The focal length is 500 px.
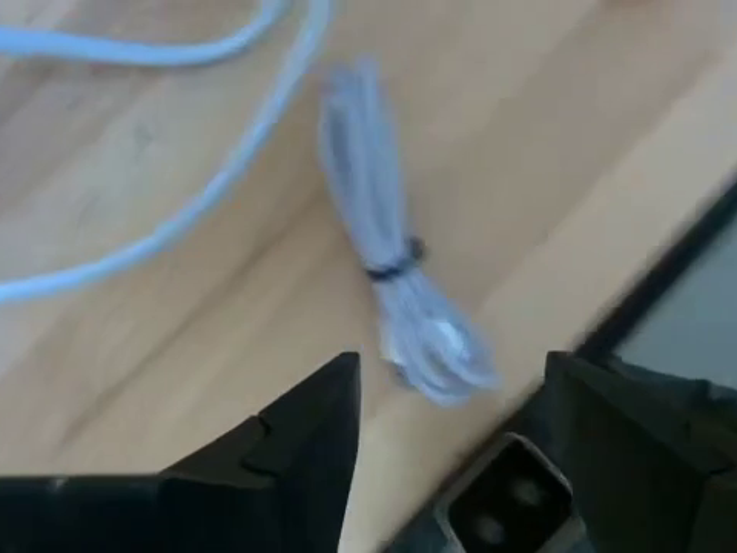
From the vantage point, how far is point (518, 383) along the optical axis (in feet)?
0.60

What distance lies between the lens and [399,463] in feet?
0.58

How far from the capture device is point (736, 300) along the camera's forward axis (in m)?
0.20

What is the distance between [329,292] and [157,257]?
0.05 m

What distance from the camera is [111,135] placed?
130mm

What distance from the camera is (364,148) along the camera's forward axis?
0.451 feet

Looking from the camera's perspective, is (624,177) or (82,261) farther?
(624,177)

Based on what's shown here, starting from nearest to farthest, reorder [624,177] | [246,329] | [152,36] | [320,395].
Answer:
[320,395], [152,36], [246,329], [624,177]

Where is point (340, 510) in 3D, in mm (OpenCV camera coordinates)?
(-5, 41, 88)

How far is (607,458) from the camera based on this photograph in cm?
7.6

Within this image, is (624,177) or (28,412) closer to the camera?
(28,412)

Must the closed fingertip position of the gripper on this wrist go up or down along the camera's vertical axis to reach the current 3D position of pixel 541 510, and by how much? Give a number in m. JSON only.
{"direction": "down", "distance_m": 0.055}

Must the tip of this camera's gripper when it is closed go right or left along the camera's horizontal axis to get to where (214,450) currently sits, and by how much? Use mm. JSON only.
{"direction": "left", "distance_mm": 38}

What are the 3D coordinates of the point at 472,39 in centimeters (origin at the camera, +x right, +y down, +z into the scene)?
(3.1, -7.1, 14.8)

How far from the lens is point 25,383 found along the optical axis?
138 millimetres

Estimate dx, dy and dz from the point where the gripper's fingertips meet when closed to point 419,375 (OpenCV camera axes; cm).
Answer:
(-0.2, 1.1, 4.5)

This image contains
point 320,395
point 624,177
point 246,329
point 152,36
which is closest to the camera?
point 320,395

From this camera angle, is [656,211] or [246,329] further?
[656,211]

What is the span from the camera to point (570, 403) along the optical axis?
8.9 centimetres

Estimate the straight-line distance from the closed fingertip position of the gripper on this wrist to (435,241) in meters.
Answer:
0.06

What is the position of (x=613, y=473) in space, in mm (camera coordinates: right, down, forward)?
(39, 31, 75)

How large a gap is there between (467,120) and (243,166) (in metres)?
0.07

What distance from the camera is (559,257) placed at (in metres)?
0.17

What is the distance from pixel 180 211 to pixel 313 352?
0.187 feet

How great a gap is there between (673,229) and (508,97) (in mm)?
89

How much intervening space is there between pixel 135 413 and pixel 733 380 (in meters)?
0.24

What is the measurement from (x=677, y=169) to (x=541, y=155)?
2.43 inches
